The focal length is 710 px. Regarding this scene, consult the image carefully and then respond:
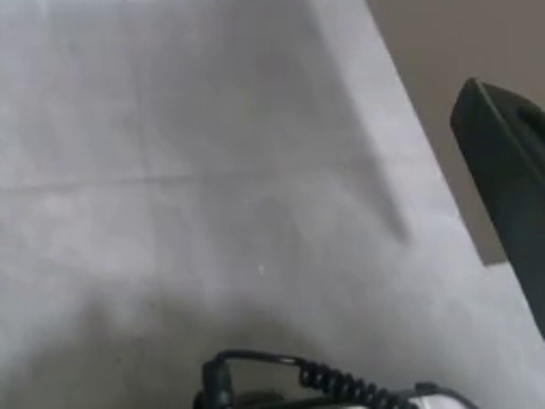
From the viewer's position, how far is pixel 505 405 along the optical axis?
2.865ft

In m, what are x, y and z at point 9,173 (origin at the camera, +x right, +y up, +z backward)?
(-0.276, 0.032, -0.708)

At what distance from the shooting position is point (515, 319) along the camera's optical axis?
90.3cm

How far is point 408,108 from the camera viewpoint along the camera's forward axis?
90.6cm

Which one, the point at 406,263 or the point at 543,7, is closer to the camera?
the point at 543,7

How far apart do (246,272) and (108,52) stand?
29.0cm

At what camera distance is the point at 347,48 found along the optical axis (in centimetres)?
89.2

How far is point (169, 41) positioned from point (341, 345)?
392 millimetres

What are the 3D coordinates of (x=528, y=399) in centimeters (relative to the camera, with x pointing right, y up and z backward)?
(28.4, -21.9, -88.7)

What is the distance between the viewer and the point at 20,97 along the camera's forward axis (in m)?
0.726

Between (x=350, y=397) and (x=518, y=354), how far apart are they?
40.6cm

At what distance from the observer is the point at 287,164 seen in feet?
2.727

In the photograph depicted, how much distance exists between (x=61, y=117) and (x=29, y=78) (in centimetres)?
5.6

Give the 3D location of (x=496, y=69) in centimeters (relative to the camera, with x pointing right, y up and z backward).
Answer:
(19.7, 12.3, -67.0)

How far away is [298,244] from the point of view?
32.14 inches

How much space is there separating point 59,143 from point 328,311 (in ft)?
1.144

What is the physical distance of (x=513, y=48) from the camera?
647 mm

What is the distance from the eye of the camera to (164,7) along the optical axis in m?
0.812

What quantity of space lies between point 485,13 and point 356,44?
256mm

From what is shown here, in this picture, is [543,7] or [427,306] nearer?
[543,7]
